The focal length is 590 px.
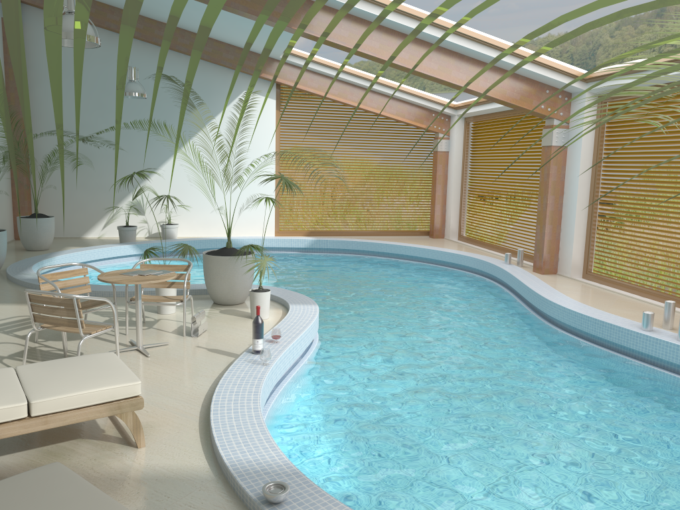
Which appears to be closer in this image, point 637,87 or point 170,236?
point 637,87

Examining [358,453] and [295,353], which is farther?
[295,353]

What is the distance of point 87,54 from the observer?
1286 cm

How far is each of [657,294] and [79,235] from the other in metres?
11.6

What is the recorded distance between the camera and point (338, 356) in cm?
634

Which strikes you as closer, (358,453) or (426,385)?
(358,453)

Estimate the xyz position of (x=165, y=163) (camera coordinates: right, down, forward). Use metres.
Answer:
(-4.03, -2.10, 13.56)

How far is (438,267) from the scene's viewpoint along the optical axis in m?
12.1

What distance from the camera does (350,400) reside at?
5.18 m

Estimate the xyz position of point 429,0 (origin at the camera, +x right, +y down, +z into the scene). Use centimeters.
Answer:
(296, -845, 1953)

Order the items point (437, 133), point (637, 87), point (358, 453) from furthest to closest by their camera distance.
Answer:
point (437, 133)
point (358, 453)
point (637, 87)

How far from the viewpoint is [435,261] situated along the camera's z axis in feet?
41.1

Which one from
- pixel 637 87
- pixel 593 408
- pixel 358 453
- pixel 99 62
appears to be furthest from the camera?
pixel 99 62

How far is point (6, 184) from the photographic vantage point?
12.3 m

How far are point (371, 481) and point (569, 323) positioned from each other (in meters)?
4.47

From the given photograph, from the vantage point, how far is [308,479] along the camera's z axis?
3211mm

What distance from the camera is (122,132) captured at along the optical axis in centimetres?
1326

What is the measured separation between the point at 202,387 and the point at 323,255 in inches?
344

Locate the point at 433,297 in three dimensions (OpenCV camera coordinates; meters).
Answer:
(1.49, 0.67, 9.38)

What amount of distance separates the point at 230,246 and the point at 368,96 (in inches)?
308

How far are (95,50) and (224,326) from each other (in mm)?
9236

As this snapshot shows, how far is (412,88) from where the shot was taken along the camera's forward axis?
45.7ft

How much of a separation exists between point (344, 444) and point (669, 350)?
3775 mm
